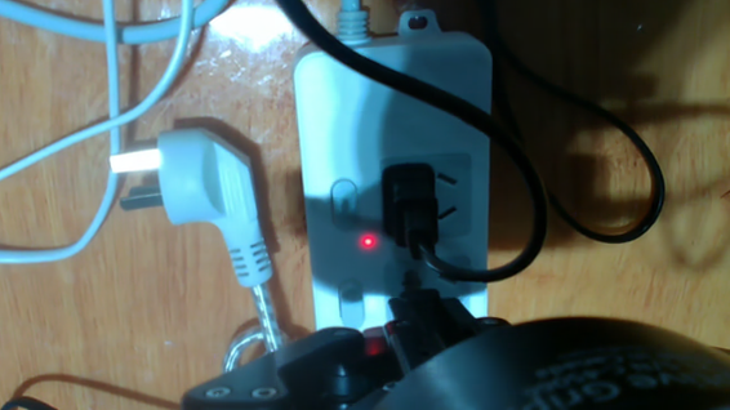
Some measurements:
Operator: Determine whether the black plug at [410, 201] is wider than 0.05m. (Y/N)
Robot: N
